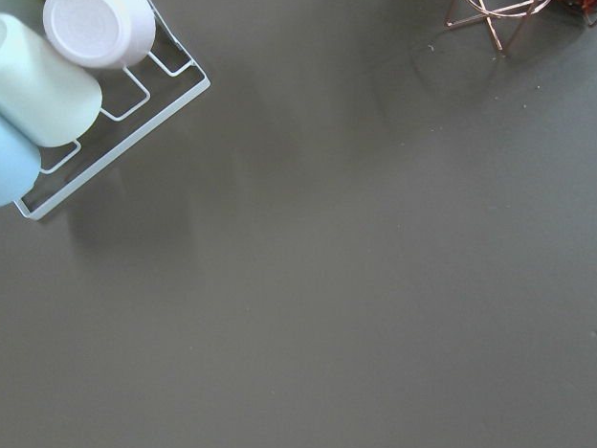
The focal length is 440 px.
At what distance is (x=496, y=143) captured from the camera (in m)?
0.420

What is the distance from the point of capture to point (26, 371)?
1.373ft

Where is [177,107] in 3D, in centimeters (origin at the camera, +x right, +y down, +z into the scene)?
(-12.4, -11.9, 45.6)

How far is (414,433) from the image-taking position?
0.377m

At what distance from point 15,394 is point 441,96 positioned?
1.626 feet

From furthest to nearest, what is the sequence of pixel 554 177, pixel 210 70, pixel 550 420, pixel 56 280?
pixel 210 70 > pixel 56 280 > pixel 554 177 > pixel 550 420

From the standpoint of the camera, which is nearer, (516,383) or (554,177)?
(516,383)

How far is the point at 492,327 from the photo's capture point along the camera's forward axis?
386mm

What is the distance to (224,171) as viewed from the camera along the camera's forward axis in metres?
0.440

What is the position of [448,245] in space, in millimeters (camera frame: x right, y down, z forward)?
(136, 20, 404)

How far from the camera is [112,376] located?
41.0 centimetres

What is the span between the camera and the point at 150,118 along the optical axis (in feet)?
1.500

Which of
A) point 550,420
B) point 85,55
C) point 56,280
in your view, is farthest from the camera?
point 56,280

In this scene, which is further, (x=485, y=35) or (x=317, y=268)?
(x=485, y=35)

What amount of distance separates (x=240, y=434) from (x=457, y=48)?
16.47 inches

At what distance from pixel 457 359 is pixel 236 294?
0.670ft

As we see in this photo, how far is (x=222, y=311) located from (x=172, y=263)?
0.068 meters

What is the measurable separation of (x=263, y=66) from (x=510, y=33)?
0.811ft

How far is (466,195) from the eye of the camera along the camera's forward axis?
41.2cm

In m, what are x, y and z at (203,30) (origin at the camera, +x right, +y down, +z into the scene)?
(-0.101, -0.206, 0.473)

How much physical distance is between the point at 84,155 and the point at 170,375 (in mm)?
238

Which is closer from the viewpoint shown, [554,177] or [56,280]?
[554,177]

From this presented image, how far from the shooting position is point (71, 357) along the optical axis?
0.417 meters
